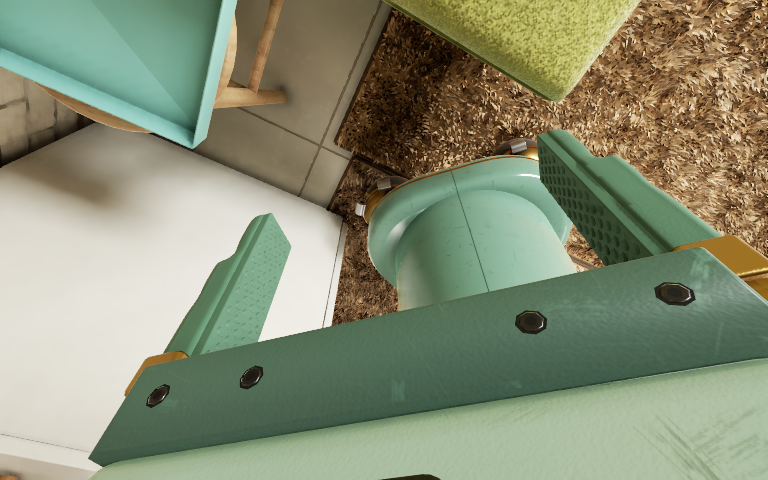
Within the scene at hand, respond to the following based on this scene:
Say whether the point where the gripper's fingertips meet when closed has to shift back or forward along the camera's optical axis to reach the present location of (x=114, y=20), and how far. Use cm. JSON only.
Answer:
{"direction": "forward", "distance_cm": 25.9}

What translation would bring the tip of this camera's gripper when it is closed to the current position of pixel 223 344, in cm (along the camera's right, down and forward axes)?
(-5.5, 4.9, -4.5)

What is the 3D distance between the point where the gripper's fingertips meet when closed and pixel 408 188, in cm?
65.0

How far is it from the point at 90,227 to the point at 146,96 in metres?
0.348

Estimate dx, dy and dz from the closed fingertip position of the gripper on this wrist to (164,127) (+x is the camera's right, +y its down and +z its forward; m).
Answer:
(-0.289, -0.126, 0.311)

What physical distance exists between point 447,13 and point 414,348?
0.528 meters

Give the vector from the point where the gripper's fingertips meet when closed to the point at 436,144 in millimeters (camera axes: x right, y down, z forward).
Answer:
(131, -234, 799)

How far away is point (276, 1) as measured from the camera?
0.617 meters

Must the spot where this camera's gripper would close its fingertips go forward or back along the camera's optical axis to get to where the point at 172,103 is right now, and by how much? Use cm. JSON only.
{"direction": "forward", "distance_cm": 31.2}

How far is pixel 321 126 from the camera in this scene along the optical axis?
0.933 metres

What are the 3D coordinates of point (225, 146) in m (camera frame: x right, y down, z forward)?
(-0.426, -0.251, 0.967)

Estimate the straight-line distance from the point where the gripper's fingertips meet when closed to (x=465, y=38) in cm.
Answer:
44.9

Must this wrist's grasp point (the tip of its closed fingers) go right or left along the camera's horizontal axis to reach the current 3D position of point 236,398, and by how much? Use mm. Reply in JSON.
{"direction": "left", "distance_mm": 33}

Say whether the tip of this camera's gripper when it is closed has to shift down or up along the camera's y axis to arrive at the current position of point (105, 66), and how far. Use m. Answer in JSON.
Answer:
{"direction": "up", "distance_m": 0.193}

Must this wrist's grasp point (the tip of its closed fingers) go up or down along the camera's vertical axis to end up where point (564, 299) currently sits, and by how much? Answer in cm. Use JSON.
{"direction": "down", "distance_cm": 2.8}

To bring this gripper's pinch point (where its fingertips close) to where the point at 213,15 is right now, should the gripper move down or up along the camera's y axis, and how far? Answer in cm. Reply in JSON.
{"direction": "up", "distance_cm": 23.6}

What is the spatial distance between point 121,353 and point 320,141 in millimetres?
643

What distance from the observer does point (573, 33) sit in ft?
1.590

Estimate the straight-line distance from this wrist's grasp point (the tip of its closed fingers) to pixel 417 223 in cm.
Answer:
60.2

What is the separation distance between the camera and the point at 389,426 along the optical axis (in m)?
0.051
